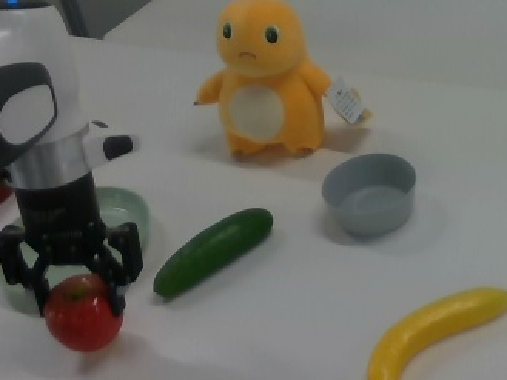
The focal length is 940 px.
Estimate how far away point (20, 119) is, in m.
0.813
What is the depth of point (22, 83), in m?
0.812
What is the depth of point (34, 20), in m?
0.851
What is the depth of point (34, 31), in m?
0.851
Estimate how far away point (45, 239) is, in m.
0.966
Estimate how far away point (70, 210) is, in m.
0.930
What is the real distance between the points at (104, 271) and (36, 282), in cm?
7.7
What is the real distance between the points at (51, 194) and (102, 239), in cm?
7.8
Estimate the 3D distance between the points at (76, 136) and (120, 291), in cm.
18.7
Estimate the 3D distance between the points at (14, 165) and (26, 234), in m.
0.102
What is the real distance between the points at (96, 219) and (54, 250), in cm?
5.5
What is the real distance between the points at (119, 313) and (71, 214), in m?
0.136
